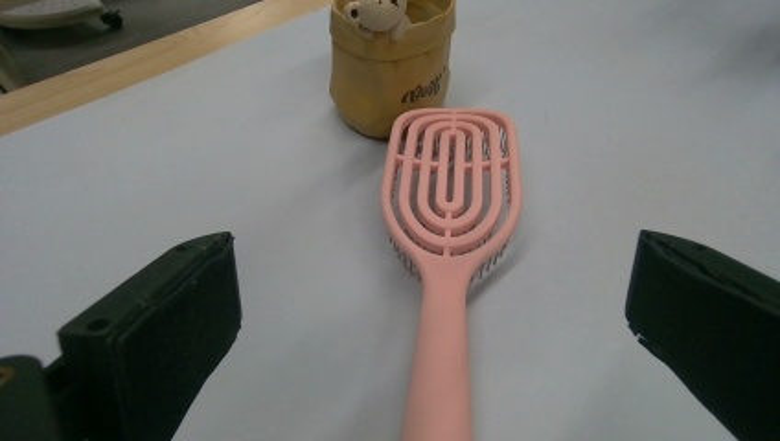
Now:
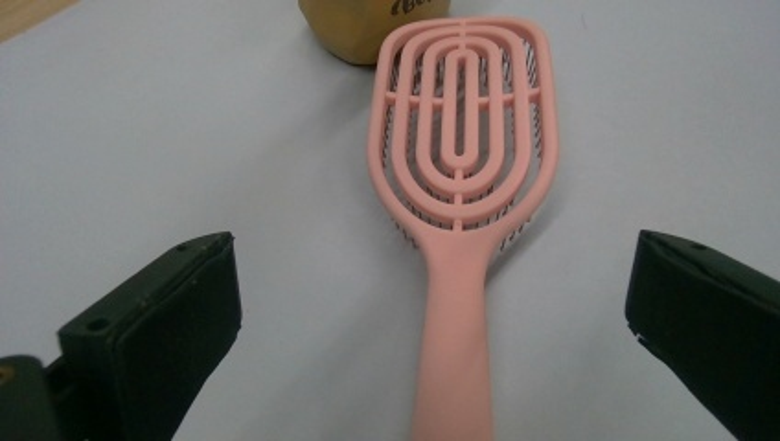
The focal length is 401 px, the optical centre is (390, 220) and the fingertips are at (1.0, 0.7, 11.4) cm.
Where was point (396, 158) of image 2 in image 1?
[402, 201]
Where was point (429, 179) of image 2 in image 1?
[426, 217]
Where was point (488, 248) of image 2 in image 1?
[470, 272]
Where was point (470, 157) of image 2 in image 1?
[457, 203]
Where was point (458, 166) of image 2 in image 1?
[448, 209]
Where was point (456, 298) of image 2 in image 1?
[444, 305]
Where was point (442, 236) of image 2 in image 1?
[434, 259]
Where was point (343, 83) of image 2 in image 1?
[359, 150]
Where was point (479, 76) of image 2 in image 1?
[465, 149]
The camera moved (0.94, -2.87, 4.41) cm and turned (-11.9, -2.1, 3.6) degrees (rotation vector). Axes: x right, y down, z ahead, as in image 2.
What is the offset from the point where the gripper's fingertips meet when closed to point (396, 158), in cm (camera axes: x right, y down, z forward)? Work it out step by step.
Match in image 1: (402, 201)
Lens distortion: small
Without the rotation = (402, 201) rotated by (11.9, 2.1, -3.6) degrees = (413, 114)
Disparity in y = 114 - 158 = -44 px
Pixels from centre = 114 - 220 = -106 px
Depth = (focal length * move down - pixels from centre * move ahead) / disparity = (401 * (-2.87) - (-106) * 4.41) / (-44) = (-1150.87 - (-467.46)) / (-44) = -683.41 / (-44) = 15.5 cm
Right of the camera = (x - centre x) * depth / focal length = (396 - 390) * 15.5 / 401 = 0.2 cm
Down from the camera = (y - centre y) * depth / focal length = (158 - 220) * 15.5 / 401 = -2.4 cm
From the fingertips = (right, down, depth) - fingertips = (0.2, -2.4, 15.5) - (1.0, 0.7, 11.4) = (-0.8, -3.1, 4.1) cm
Between the fingers? no
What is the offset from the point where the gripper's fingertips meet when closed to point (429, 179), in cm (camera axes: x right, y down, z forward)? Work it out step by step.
Match in image 1: (426, 217)
Lens distortion: small
Without the rotation = (426, 217) rotated by (11.9, 2.1, -3.6) degrees = (439, 129)
Disparity in y = 129 - 179 = -50 px
Pixels from centre = 129 - 220 = -91 px
Depth = (focal length * move down - pixels from centre * move ahead) / disparity = (401 * (-2.87) - (-91) * 4.41) / (-50) = (-1150.87 - (-401.31)) / (-50) = -749.56 / (-50) = 15.0 cm
Right of the camera = (x - centre x) * depth / focal length = (429 - 390) * 15.0 / 401 = 1.5 cm
Down from the camera = (y - centre y) * depth / focal length = (179 - 220) * 15.0 / 401 = -1.5 cm
From the fingertips = (right, down, depth) - fingertips = (1.5, -1.5, 15.0) - (1.0, 0.7, 11.4) = (0.5, -2.2, 3.6) cm
Between the fingers? no
